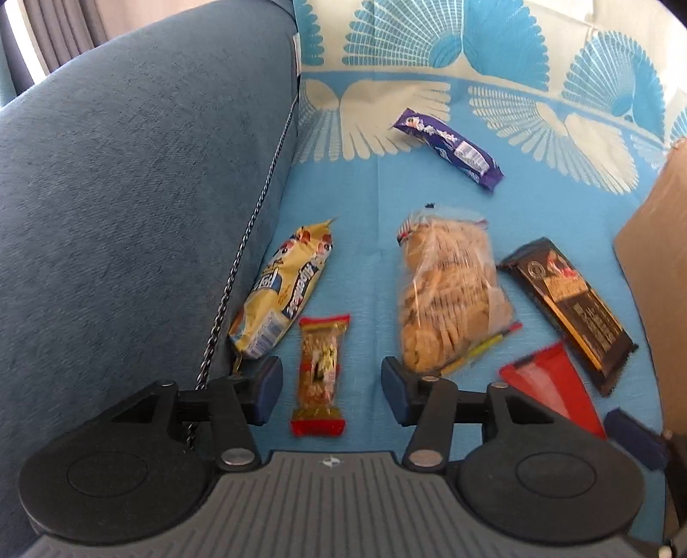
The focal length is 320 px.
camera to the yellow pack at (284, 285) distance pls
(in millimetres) 187 mm.
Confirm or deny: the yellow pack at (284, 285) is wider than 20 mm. Yes.
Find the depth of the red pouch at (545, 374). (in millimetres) 145 mm.
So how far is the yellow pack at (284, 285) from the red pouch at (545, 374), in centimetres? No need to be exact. 16 cm.
